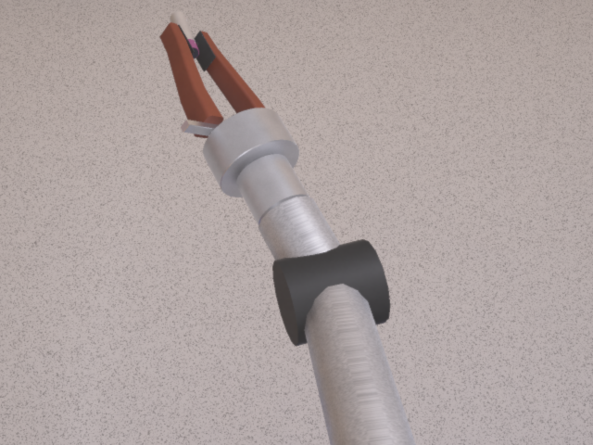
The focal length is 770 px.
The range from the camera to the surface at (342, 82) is 7.2 feet.
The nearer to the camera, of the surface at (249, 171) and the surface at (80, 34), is the surface at (249, 171).
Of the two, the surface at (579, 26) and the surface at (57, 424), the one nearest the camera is the surface at (57, 424).
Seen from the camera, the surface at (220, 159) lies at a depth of 1.9 feet.
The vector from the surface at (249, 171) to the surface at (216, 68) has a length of 0.4 feet.
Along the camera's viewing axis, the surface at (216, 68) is 2.2 feet out.
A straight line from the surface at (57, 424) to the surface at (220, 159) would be 4.0 feet long.
